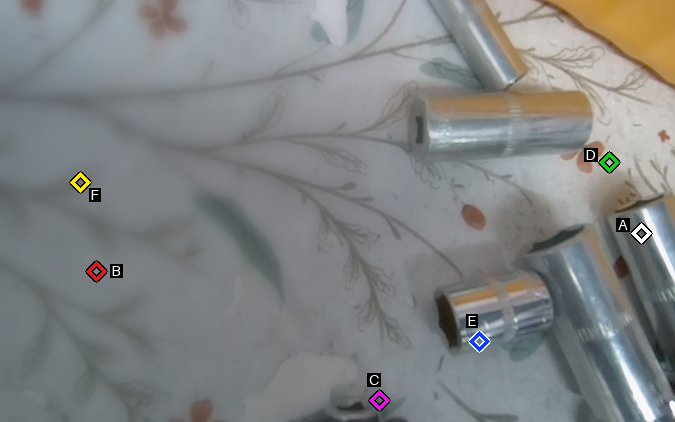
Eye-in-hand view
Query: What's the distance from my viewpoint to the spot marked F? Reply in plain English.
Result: The depth is 0.102 m.
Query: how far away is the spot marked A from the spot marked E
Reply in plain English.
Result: The distance is about 0.056 m.
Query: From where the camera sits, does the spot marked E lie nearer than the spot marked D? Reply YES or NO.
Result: YES
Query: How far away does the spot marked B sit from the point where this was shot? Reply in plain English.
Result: About 0.098 m from the camera.
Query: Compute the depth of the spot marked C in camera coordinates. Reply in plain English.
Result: I'd say 0.097 m.
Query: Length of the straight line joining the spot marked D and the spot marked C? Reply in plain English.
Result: approx 0.097 m
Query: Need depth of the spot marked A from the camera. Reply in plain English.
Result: Somewhere near 0.101 m.
